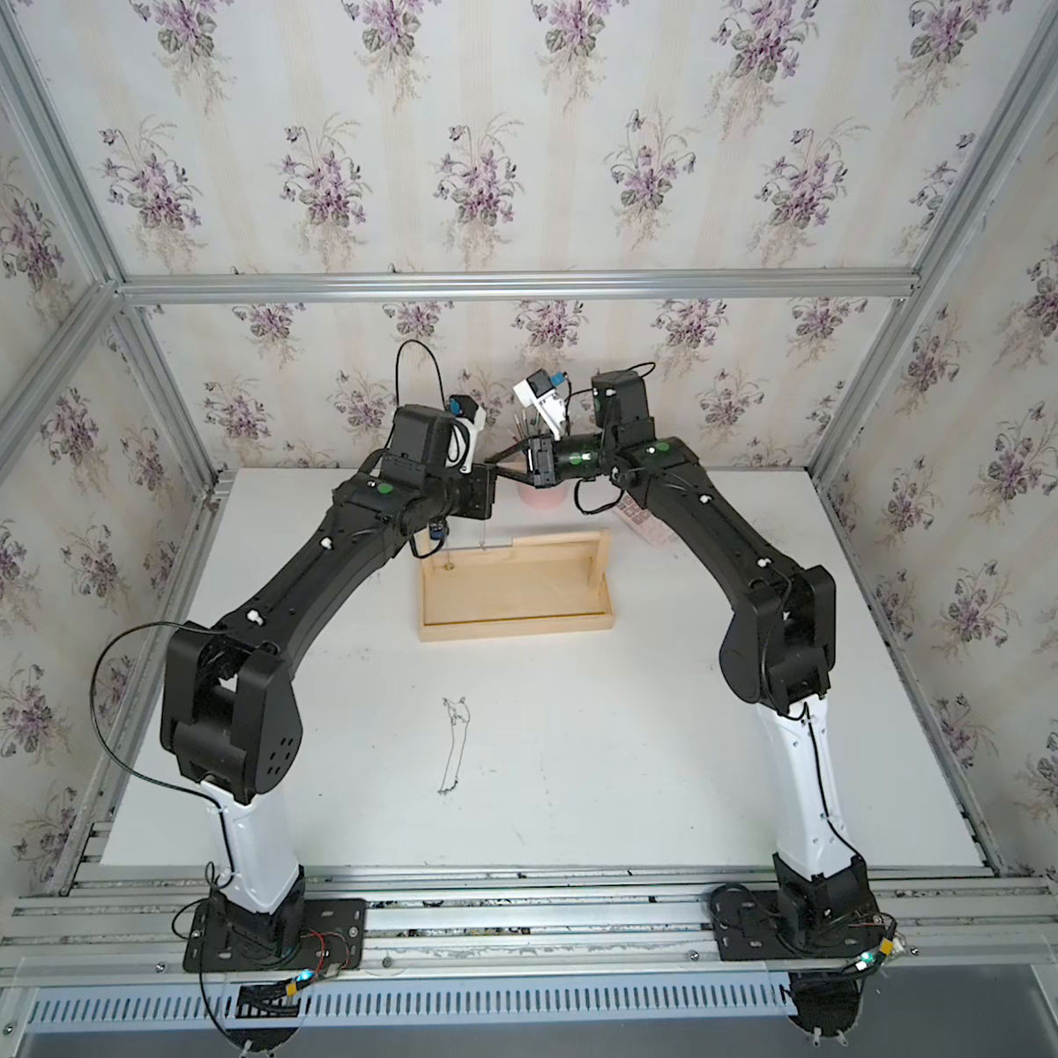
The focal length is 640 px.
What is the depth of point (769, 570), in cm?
61.0
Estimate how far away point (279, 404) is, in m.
1.148
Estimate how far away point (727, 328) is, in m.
1.060
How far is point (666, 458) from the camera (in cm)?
72.9
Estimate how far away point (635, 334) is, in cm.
106.8
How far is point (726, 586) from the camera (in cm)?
63.1
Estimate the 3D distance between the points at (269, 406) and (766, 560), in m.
0.888
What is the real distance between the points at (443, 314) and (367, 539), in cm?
56.6
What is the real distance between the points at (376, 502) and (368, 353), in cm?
53.3
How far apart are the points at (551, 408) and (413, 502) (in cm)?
26.5
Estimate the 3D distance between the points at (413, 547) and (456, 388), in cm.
48.3
